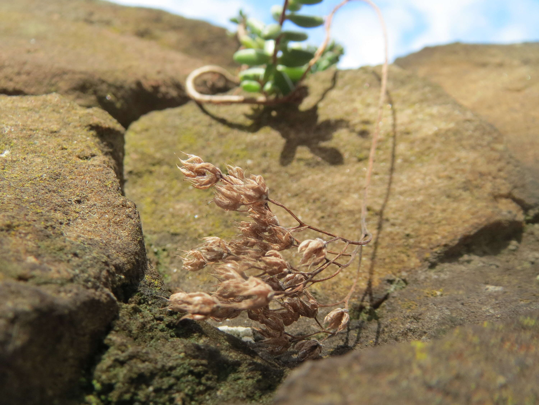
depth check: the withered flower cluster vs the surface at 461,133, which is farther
surface at 461,133
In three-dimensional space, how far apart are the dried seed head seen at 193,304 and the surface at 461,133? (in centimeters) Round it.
9
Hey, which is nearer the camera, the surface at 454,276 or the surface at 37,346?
surface at 37,346
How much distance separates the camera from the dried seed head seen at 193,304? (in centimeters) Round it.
8
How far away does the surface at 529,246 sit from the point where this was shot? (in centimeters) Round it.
11
